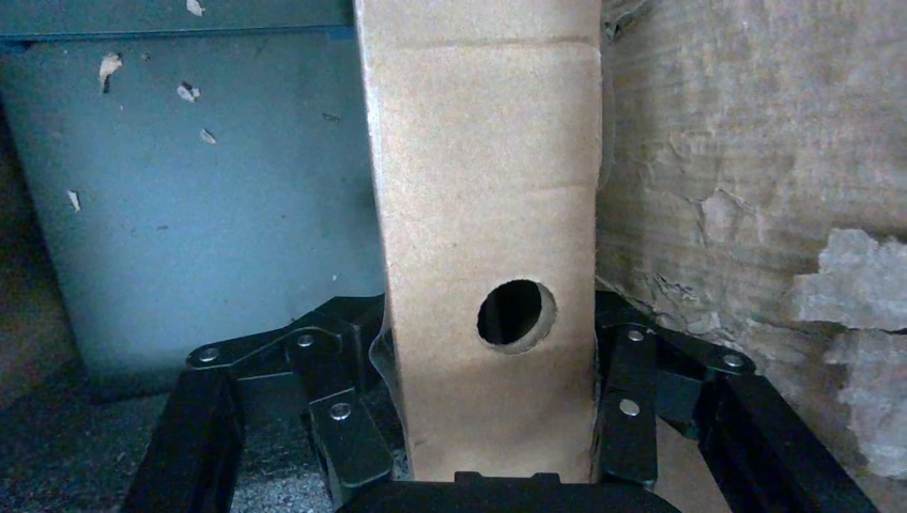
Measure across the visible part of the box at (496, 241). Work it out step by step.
True size: about 5.1 cm
Opposite edges: (383, 241), (595, 241)
Size in the image = 595 - 383 = 212 px
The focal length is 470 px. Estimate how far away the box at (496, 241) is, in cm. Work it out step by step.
Distance = focal length * true size / size in the image = 470 * 5.1 / 212 = 11.3 cm
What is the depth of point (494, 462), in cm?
11.9
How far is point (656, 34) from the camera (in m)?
0.14
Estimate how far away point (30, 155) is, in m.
0.22
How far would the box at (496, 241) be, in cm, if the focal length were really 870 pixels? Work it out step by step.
Distance = focal length * true size / size in the image = 870 * 5.1 / 212 = 20.9 cm
